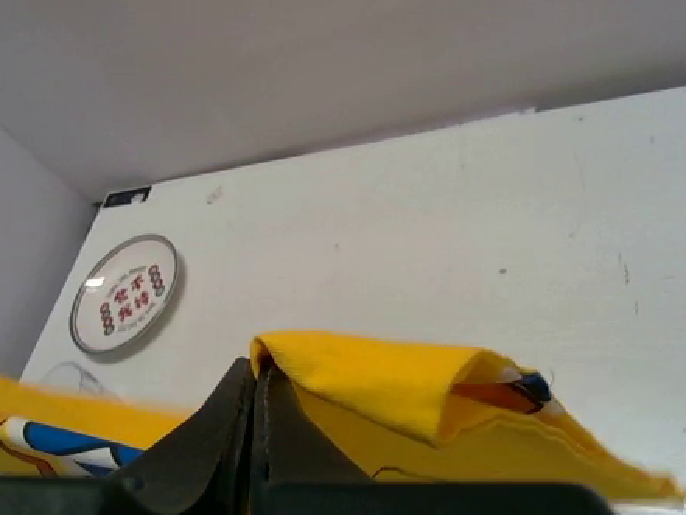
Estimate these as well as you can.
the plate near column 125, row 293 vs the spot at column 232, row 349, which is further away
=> plate near column 125, row 293
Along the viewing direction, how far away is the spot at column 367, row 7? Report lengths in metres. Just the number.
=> 0.688
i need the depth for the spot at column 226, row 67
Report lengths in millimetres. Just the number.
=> 789
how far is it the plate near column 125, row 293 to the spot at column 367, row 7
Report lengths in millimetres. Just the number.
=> 511
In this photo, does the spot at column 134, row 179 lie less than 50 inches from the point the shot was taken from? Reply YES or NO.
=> YES.
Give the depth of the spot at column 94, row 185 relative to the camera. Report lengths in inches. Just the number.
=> 41.7
